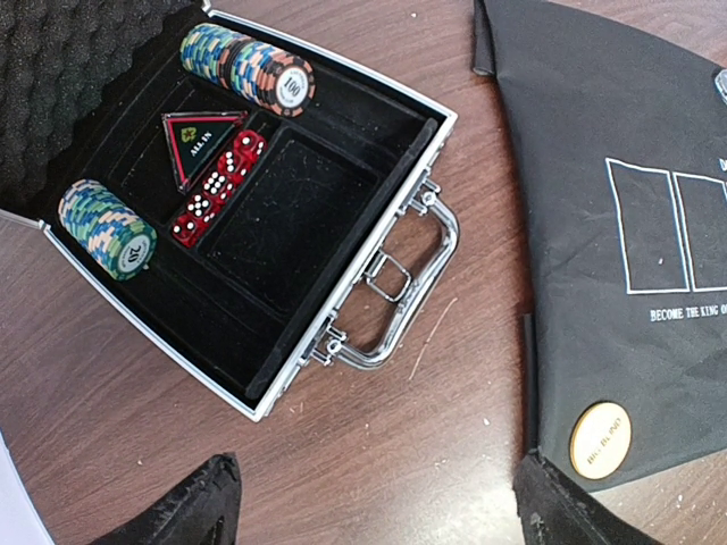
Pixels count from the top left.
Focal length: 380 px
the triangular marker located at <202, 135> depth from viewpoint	226 mm.
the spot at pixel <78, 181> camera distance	196 mm.
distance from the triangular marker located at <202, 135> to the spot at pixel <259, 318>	130 mm.
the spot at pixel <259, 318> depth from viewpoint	213 mm.
